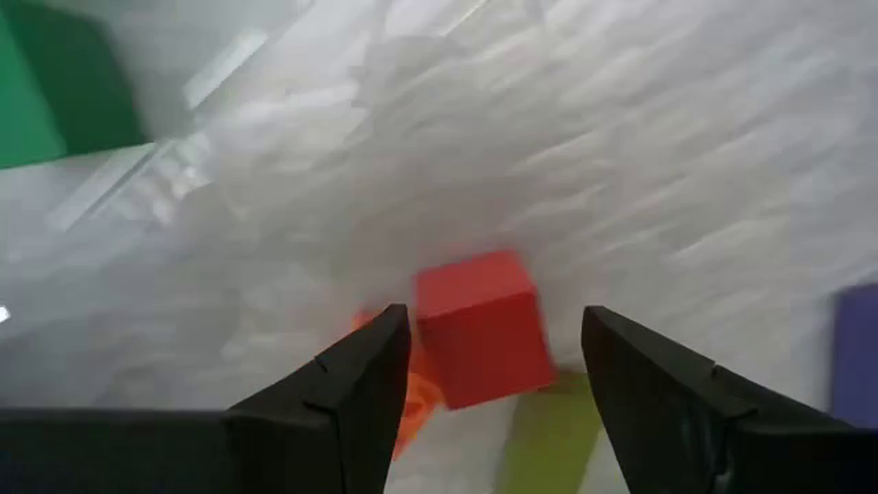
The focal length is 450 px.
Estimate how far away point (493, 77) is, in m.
0.119
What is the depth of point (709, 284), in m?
0.145
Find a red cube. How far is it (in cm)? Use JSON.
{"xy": [479, 330], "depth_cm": 10.9}
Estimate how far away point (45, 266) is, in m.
0.128
